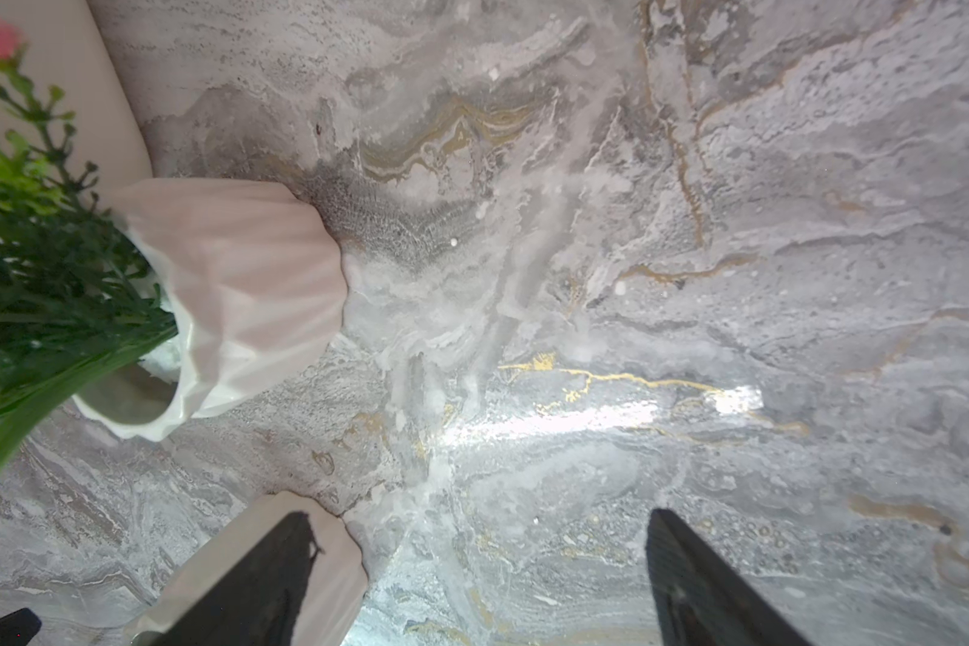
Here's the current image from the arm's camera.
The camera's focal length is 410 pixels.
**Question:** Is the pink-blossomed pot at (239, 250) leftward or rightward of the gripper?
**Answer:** Left

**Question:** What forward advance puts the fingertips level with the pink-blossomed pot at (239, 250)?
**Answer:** Approximately 7.6cm

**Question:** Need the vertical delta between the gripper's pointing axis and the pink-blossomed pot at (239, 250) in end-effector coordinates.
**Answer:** Up by 3.8cm

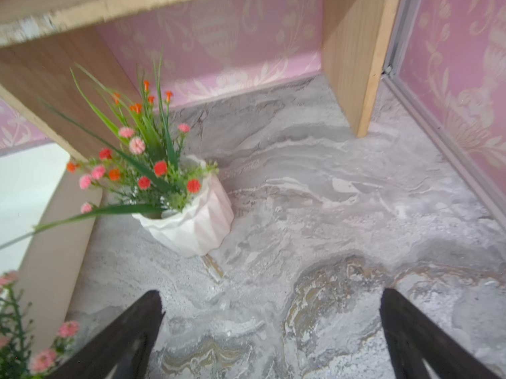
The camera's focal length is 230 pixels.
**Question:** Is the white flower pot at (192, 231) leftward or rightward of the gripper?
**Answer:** Left

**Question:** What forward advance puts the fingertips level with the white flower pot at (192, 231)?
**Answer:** Approximately 11.7cm

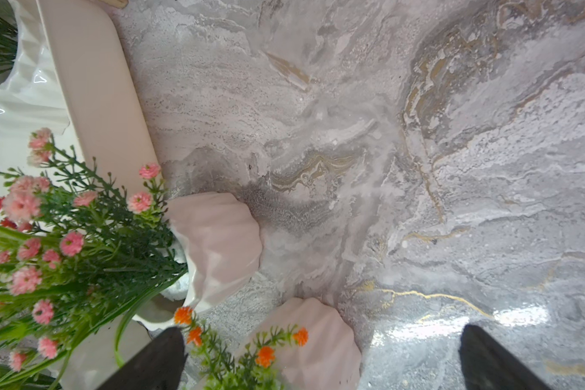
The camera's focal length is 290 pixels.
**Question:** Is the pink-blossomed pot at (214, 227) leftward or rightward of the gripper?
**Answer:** Left

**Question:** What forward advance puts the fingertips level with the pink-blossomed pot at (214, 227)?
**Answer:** Approximately 11.4cm

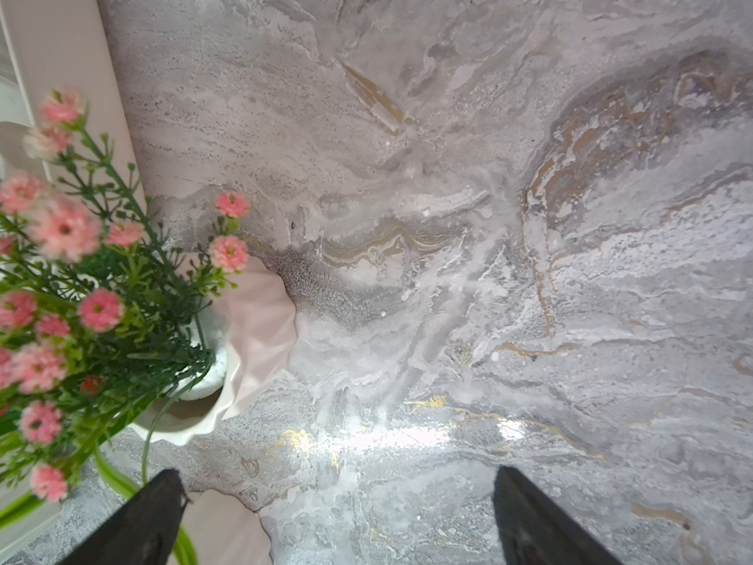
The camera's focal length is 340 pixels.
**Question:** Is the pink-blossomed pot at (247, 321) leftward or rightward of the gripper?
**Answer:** Left

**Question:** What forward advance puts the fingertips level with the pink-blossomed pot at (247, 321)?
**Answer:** Approximately 8.0cm

